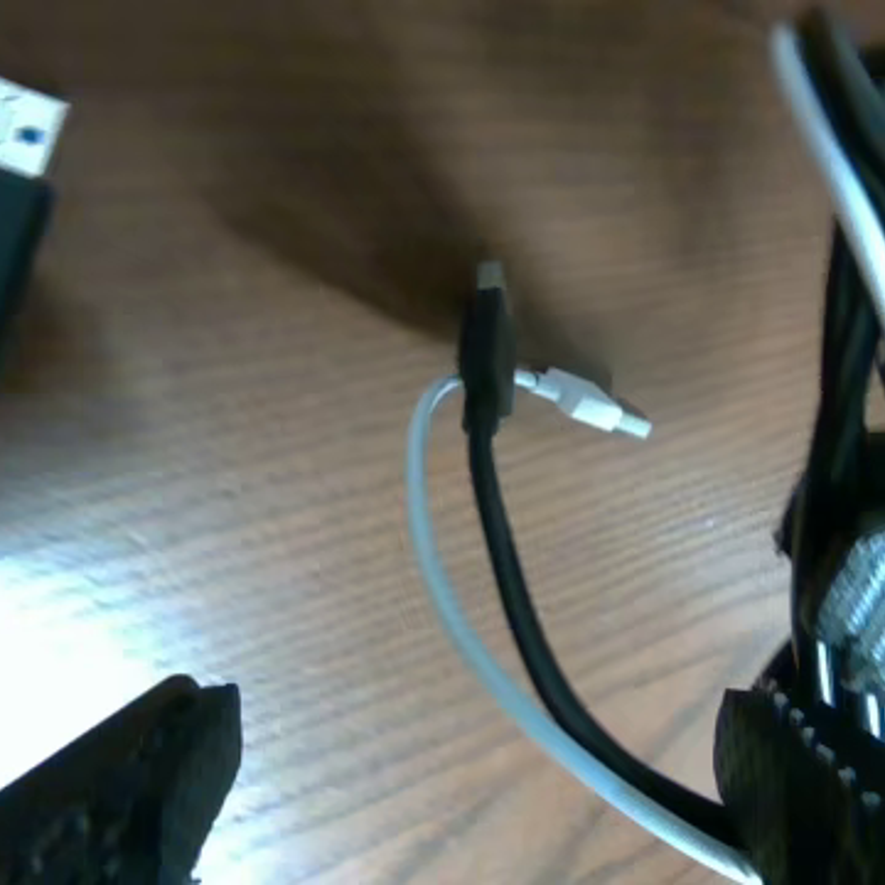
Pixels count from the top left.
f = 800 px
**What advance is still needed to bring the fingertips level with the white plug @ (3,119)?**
4.3 centimeters.

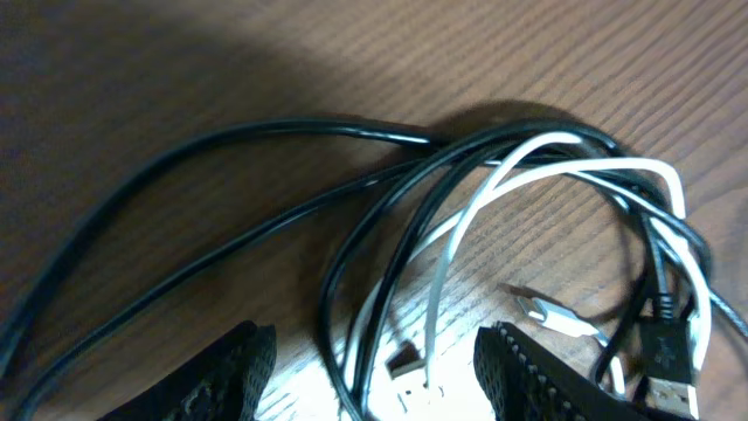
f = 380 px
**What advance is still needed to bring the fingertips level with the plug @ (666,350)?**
2.4 centimeters.

